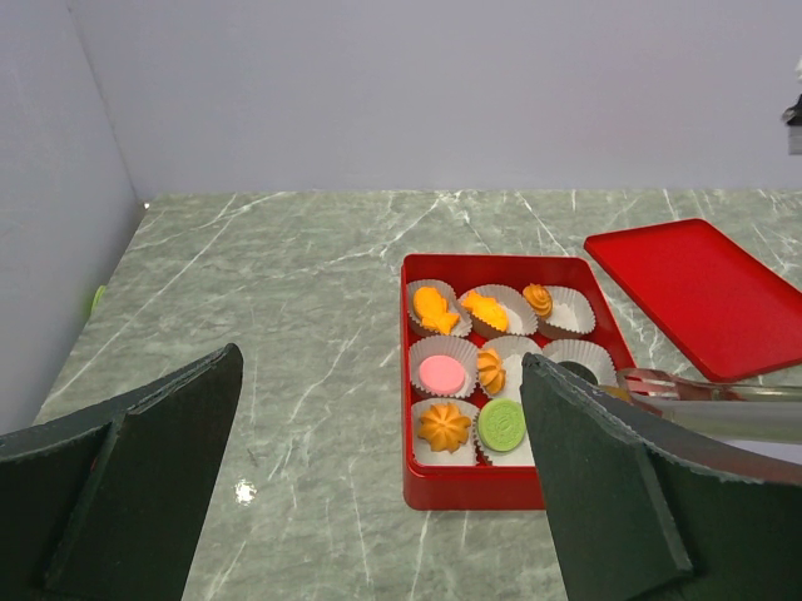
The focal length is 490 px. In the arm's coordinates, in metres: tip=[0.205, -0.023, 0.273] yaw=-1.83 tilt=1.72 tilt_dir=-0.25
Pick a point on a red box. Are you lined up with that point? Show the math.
Red box: pixel (480, 487)
Going straight down, the gripper lands: below the image
Gap right in the image ≈ 0.076 m
Gap up in the image ≈ 0.078 m
Image right, in the arm's axes = (cos(yaw), sin(yaw)) = (cos(-1.83), sin(-1.83)) = (-0.256, -0.967)
Image up, in the arm's axes = (-sin(yaw), cos(yaw)) = (0.967, -0.256)
Move = gap right × image right + gap up × image up = 0.076 × (-0.256, -0.967) + 0.078 × (0.967, -0.256) = (0.056, -0.093) m
New position = tip + move = (0.205, -0.023) + (0.056, -0.093) = (0.261, -0.116) m
Length of the move = √(0.056² + (-0.093)²) = 0.109 m
Lined up (within 0.02 m)? 0.109 ≥ 0.02, so no
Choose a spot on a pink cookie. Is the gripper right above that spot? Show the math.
Pink cookie: pixel (441, 372)
Going straight down, the gripper lands: below the image
Gap right in the image ≈ 0.055 m
Gap up in the image ≈ 0.209 m
Image right, in the arm's axes = (cos(yaw), sin(yaw)) = (cos(-1.83), sin(-1.83)) = (-0.256, -0.967)
Image up, in the arm's axes = (-sin(yaw), cos(yaw)) = (0.967, -0.256)
Move = gap right × image right + gap up × image up = 0.055 × (-0.256, -0.967) + 0.209 × (0.967, -0.256) = (0.188, -0.107) m
New position = tip + move = (0.205, -0.023) + (0.188, -0.107) = (0.393, -0.130) m
Length of the move = √(0.188² + (-0.107)²) = 0.216 m
Lined up (within 0.02 m)? 0.216 ≥ 0.02, so no
